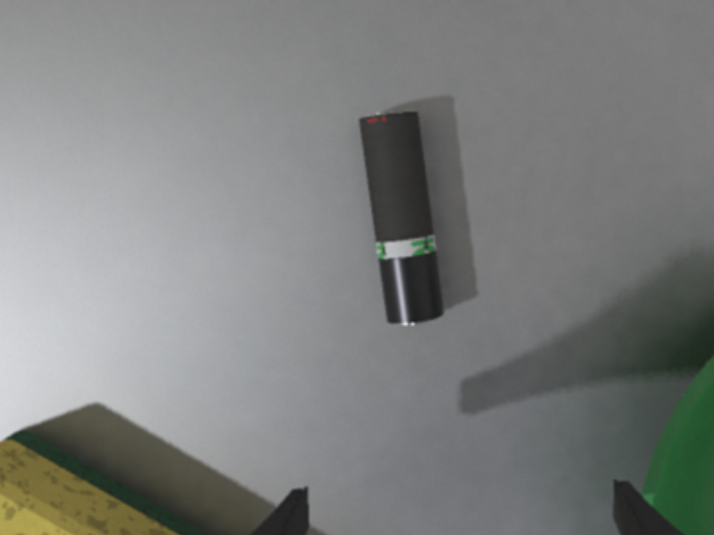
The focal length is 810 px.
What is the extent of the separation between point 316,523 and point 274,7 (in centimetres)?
13.1

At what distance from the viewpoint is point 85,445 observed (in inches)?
8.68

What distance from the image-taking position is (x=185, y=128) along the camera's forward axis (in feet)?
0.681

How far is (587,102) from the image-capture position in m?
0.196

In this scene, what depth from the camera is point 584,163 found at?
19.8cm

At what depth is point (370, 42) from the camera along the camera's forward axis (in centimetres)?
20.0

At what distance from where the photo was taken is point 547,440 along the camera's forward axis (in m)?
0.208

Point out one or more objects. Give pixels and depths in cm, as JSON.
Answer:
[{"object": "battery", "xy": [402, 217], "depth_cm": 19.0}]

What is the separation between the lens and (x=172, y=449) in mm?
218

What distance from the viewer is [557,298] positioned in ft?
0.667

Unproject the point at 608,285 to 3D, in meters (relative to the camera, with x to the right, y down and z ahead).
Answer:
(0.064, 0.005, 0.201)

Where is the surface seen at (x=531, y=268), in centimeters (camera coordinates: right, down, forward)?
(4.4, 0.0, 20.3)
